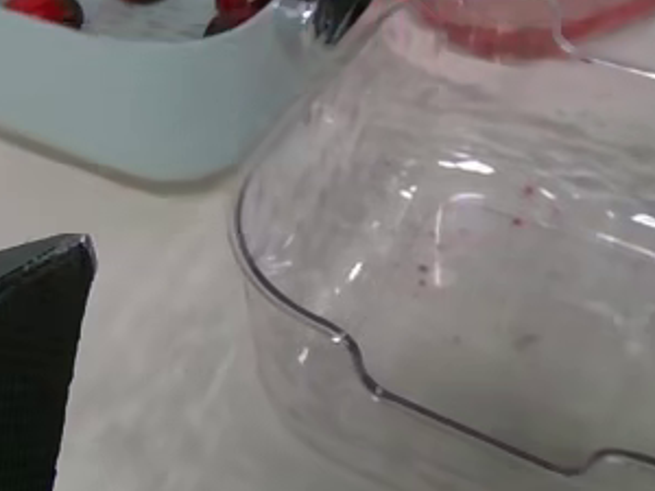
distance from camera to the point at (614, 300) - 281 millimeters
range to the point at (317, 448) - 247 millimeters
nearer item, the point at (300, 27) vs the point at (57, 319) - the point at (57, 319)
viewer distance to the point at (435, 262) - 293 millimeters
